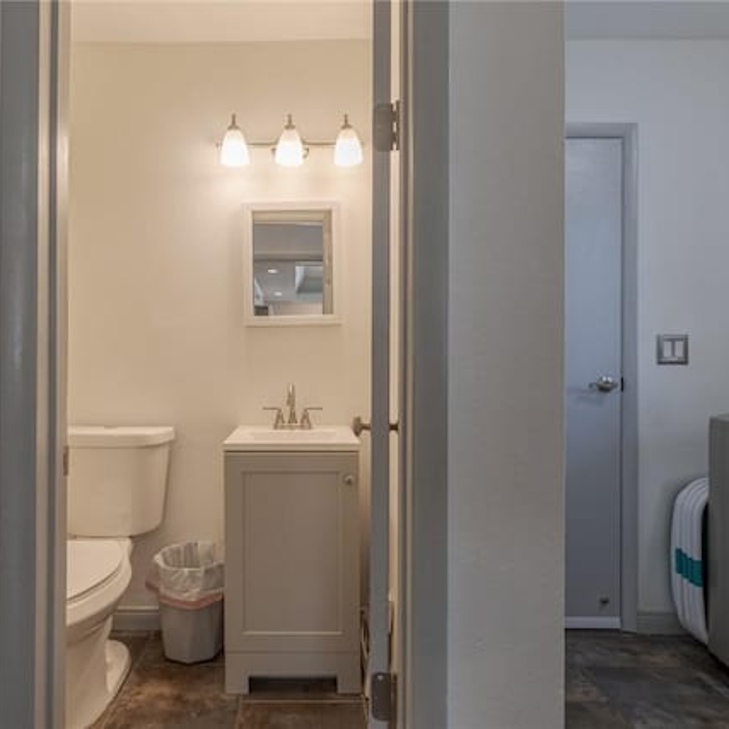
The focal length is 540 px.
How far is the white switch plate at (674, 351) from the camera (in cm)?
213.9
